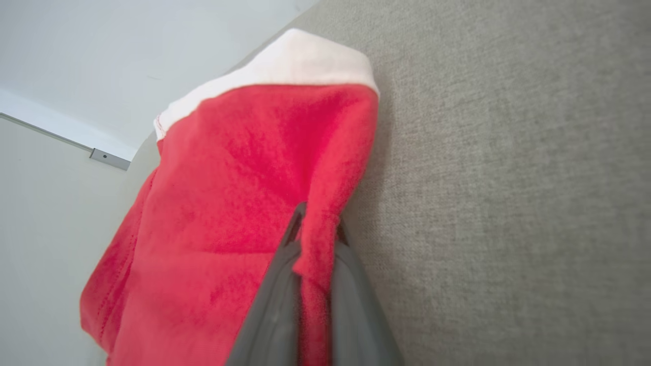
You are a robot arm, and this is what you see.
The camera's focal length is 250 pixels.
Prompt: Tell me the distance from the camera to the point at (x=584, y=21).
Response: About 6.9 centimetres.

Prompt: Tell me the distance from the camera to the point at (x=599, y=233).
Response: About 5.4 centimetres.

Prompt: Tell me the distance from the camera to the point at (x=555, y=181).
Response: About 6.2 centimetres.

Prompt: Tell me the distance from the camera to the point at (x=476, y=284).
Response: About 6.4 centimetres.

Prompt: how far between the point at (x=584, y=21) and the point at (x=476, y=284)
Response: About 8.5 centimetres.

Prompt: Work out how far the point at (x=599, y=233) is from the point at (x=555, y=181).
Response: About 1.5 centimetres.

